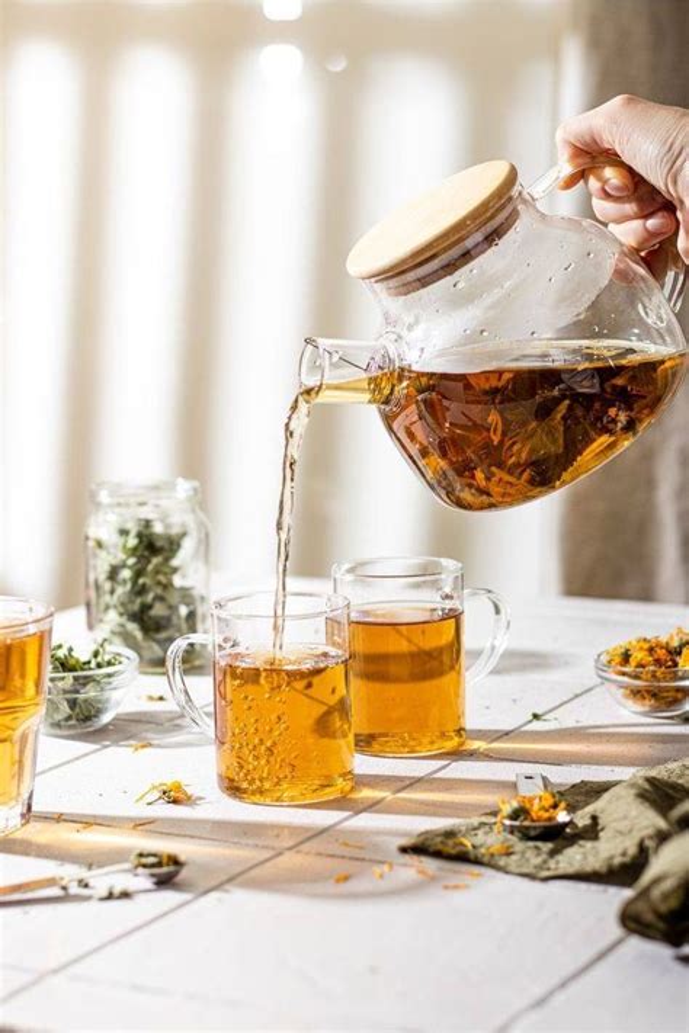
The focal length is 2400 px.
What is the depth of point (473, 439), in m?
1.27
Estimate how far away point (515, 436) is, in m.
1.26
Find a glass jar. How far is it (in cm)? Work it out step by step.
Pixel: (147, 565)
Opposite edges: (147, 484), (147, 670)
Size in the image = 670 − 484 = 186 px
Real size ≈ 12.1 cm
Distance from the camera = focal length × real size / size in the image = 2400 × 12.1 / 186 = 156.1 cm
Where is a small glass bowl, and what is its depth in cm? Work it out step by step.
Pixel: (87, 695)
Opposite edges: (44, 727), (137, 660)
Size in the image = √((137 − 44)² + (727 − 660)²) = 115 px
Real size ≈ 6.5 cm
Distance from the camera = focal length × real size / size in the image = 2400 × 6.5 / 115 = 135.7 cm
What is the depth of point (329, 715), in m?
1.23
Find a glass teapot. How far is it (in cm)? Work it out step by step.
Pixel: (505, 340)
Opposite edges: (307, 340), (685, 358)
Size in the image = √((685 − 307)² + (358 − 340)²) = 378 px
Real size ≈ 20.0 cm
Distance from the camera = focal length × real size / size in the image = 2400 × 20.0 / 378 = 127.0 cm
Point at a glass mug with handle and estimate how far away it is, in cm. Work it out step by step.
Pixel: (276, 698)
Opposite edges: (260, 593), (292, 802)
Size in the image = √((292 − 260)² + (802 − 593)²) = 211 px
Real size ≈ 10.9 cm
Distance from the camera = focal length × real size / size in the image = 2400 × 10.9 / 211 = 124.0 cm
